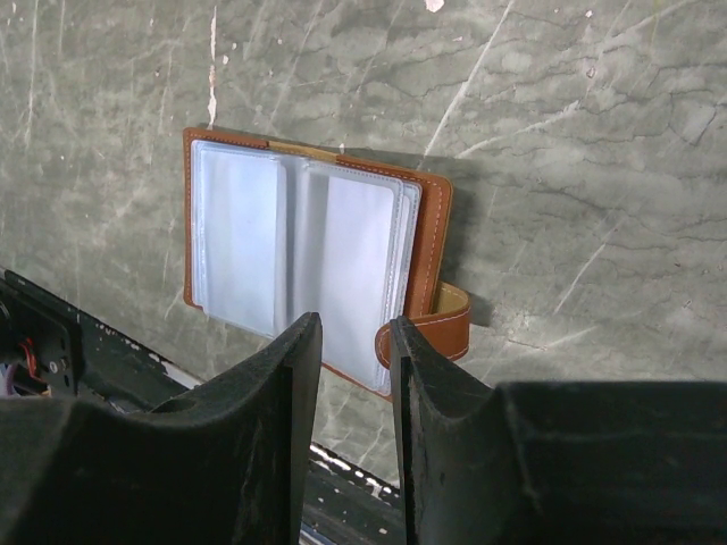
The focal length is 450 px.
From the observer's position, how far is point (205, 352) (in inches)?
11.20

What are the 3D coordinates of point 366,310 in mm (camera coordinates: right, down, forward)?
(-2, 18, 193)

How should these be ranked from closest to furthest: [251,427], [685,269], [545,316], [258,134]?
1. [251,427]
2. [685,269]
3. [545,316]
4. [258,134]

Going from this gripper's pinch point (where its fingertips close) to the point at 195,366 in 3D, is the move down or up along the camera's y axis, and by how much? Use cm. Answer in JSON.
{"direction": "down", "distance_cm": 4.7}

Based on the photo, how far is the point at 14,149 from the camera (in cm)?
34.5

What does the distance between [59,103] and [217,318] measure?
0.196m

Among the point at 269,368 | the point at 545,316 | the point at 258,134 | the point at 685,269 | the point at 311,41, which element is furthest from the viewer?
the point at 258,134

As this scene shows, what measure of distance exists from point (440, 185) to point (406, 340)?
0.237ft

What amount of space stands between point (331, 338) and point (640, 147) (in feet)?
0.475

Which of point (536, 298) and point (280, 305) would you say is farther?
point (280, 305)

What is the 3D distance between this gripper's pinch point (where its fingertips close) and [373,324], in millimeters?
43

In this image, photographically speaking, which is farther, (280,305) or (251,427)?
(280,305)

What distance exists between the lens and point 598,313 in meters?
0.164

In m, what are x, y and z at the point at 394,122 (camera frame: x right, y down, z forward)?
(0.009, -0.062, 0.186)

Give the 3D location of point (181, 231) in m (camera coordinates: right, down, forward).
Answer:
(-0.115, -0.023, 0.269)

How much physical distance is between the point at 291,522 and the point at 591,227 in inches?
5.28

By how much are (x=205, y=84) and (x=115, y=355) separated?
0.223 meters

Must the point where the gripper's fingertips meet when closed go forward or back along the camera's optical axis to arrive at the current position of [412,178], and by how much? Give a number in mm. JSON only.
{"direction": "forward", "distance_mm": 21}

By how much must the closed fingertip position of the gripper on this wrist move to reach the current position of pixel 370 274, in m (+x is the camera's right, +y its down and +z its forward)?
(0.003, -0.015, 0.038)

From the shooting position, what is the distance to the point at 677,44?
0.135m

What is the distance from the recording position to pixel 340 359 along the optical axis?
208 mm

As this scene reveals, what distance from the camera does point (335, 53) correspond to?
0.192 m

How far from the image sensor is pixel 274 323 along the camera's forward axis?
23.0 cm

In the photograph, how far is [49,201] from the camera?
1.108 ft

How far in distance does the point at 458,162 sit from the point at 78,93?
0.262 metres

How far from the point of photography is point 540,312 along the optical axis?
0.572ft

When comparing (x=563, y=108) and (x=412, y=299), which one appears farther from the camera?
(x=412, y=299)
